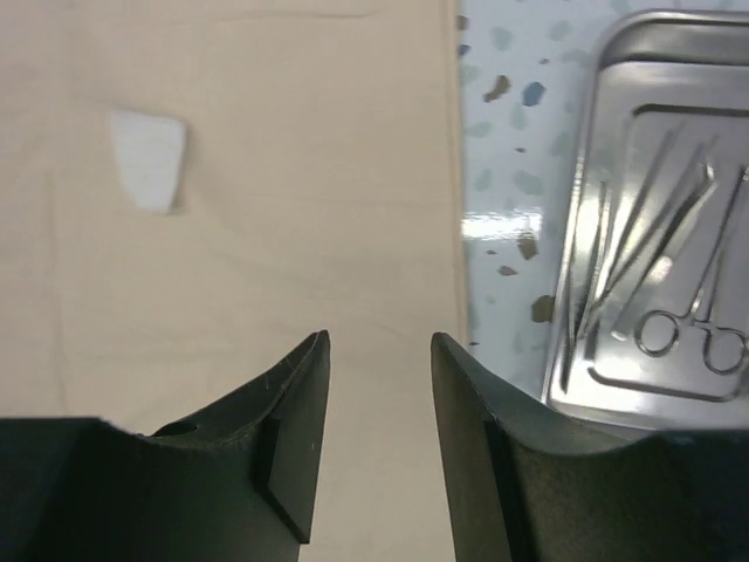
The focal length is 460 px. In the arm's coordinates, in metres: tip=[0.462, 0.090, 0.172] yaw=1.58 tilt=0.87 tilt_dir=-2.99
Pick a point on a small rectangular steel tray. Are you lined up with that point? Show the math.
Small rectangular steel tray: at (672, 70)
Going straight down, the gripper lands at: (423, 312)
Offset right in the image ≈ 0.147 m
Offset up in the image ≈ 0.144 m
Image right, in the arm's axes = (cos(yaw), sin(yaw)) = (cos(1.58), sin(1.58)) = (-0.009, 1.000)
Image up, in the arm's axes = (-sin(yaw), cos(yaw)) = (-1.000, -0.009)
Move = offset right × image right + offset up × image up = 0.147 × (-0.009, 1.000) + 0.144 × (-1.000, -0.009) = (-0.145, 0.146) m
Goal = tip + move = (0.462, 0.090) + (-0.145, 0.146) = (0.317, 0.236) m
Length of the move = √((-0.145)² + 0.146²) = 0.206 m
Lined up (within 0.02 m)? 0.206 ≥ 0.02, so no
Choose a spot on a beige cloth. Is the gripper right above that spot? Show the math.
Beige cloth: at (316, 221)
Going straight down, the gripper lands at: (423, 312)
Offset right in the image ≈ -0.071 m
Offset up in the image ≈ 0.060 m
Image right, in the arm's axes = (cos(yaw), sin(yaw)) = (cos(1.58), sin(1.58)) = (-0.009, 1.000)
Image up, in the arm's axes = (-sin(yaw), cos(yaw)) = (-1.000, -0.009)
Move = offset right × image right + offset up × image up = -0.071 × (-0.009, 1.000) + 0.060 × (-1.000, -0.009) = (-0.059, -0.072) m
Goal = tip + move = (0.462, 0.090) + (-0.059, -0.072) = (0.403, 0.018) m
Length of the move = √((-0.059)² + (-0.072)²) = 0.093 m
Lined up (within 0.02 m)? 0.093 ≥ 0.02, so no
